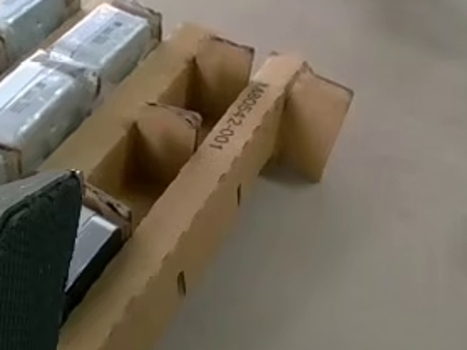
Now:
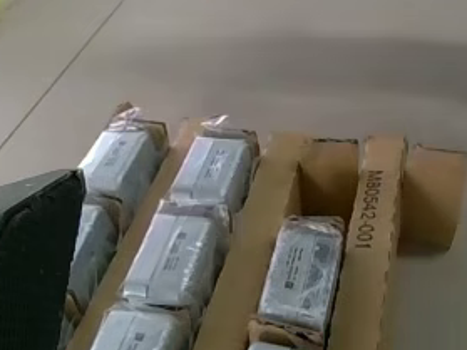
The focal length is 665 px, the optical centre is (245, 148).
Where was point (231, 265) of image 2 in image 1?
[91, 123]
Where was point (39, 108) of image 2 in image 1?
out of view
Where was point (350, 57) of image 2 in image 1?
out of view
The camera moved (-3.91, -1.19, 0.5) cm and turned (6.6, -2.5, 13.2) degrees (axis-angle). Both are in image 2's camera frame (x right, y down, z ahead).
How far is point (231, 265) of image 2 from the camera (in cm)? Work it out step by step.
In image 1: (91, 123)
Lens distortion: small
With the camera's turn undone = (91, 123) rotated by (-6.6, 2.5, -13.2) degrees = (127, 231)
Shift in x = 127 − 231 = -104 px
Pixels from centre = 127 − 245 = -118 px
Depth = (focal length × move right − pixels from centre × move ahead) ÷ shift = (665 × (-3.91) − (-118) × 0.5) ÷ (-104) = (-2600.15 − (-59)) ÷ (-104) = -2541.15 ÷ (-104) = 24.4 cm
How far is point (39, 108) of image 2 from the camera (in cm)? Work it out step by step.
In image 1: out of view, so can't triangulate
Depth by eye ≈ 39.2 cm
